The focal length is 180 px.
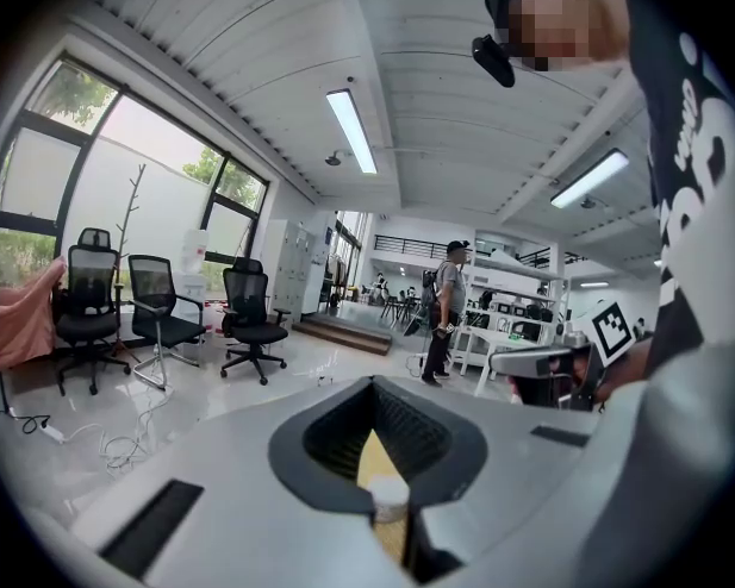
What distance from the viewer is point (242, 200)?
7.757 feet

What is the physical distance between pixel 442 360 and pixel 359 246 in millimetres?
3544

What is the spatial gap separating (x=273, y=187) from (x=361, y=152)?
1853mm

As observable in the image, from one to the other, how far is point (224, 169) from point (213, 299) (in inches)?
77.83

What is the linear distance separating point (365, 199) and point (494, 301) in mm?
3120

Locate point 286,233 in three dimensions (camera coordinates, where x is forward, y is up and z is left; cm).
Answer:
(257.2, 93.2, 125.7)

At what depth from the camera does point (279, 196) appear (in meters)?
2.734

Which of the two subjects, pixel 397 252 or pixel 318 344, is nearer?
pixel 318 344

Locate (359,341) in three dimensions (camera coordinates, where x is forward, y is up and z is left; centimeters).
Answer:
(301.9, -80.5, 14.1)

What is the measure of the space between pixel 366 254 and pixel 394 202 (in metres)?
1.704

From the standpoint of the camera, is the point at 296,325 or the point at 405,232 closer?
the point at 296,325

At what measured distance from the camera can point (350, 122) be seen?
1291 mm

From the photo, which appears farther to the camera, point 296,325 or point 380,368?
point 296,325

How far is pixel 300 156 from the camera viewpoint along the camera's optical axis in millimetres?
2364

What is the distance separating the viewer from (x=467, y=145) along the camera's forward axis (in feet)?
5.202

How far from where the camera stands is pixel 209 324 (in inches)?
68.73

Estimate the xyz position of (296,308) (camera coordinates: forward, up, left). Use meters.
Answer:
(3.189, -0.279, 1.318)

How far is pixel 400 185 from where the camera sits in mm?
2833

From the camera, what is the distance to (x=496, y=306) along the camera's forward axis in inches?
102.00

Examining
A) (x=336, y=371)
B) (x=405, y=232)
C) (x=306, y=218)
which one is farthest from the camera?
(x=405, y=232)

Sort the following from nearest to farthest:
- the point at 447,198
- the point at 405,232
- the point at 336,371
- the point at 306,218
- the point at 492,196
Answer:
1. the point at 336,371
2. the point at 492,196
3. the point at 447,198
4. the point at 306,218
5. the point at 405,232

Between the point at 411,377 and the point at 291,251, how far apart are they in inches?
102.53

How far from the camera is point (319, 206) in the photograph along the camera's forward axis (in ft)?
12.359
